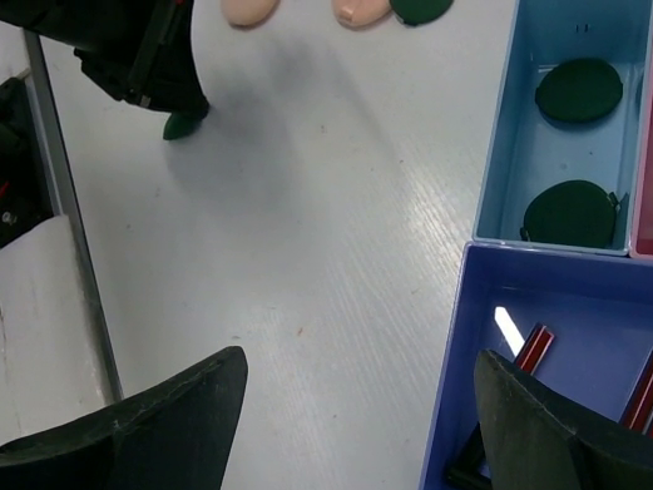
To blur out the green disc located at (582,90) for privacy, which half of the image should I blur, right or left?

right

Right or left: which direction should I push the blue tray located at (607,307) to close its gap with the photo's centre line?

left

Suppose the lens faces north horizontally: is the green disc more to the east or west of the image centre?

east

